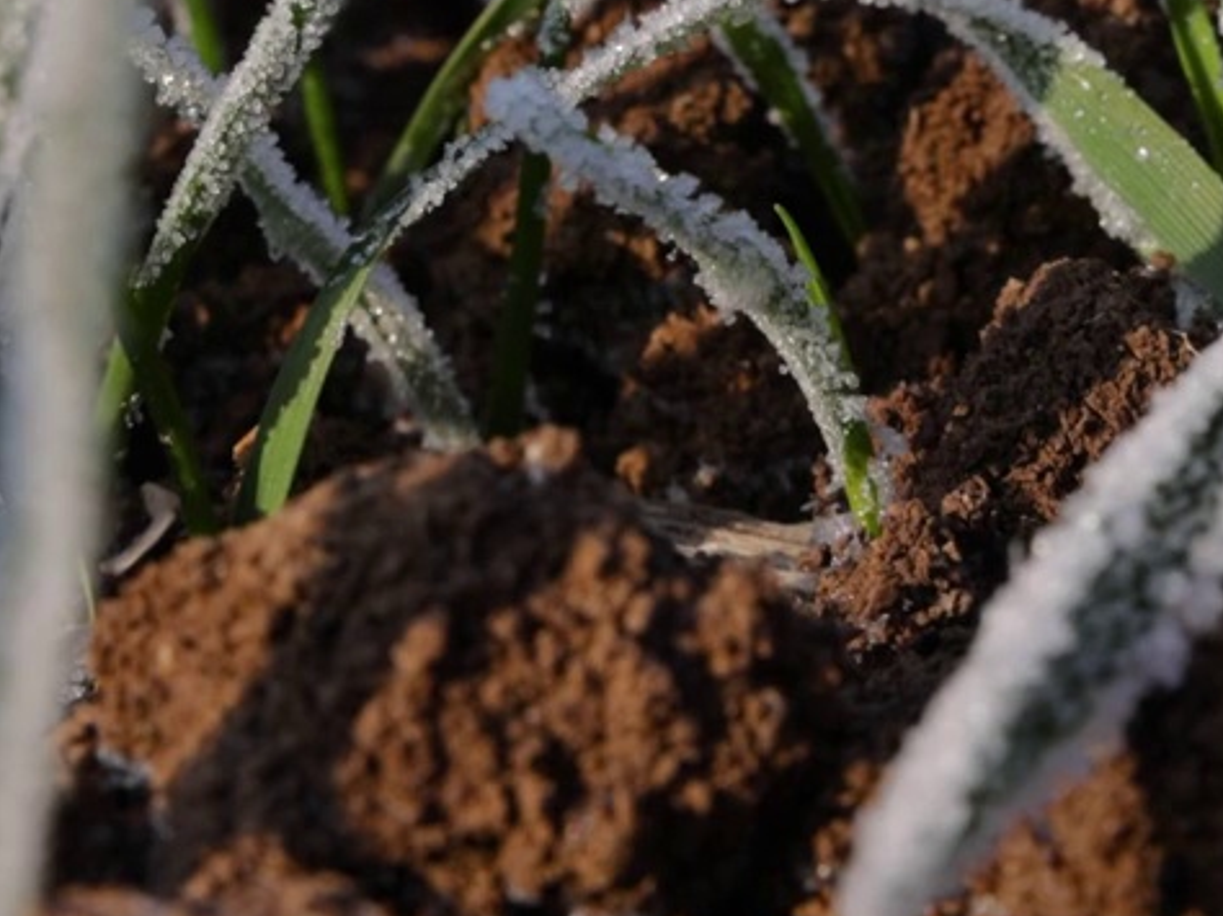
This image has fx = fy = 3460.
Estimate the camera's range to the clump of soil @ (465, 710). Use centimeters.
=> 18
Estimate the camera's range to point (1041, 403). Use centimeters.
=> 22
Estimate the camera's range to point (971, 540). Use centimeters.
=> 21
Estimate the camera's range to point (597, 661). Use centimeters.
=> 18
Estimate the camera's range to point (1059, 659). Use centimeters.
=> 17
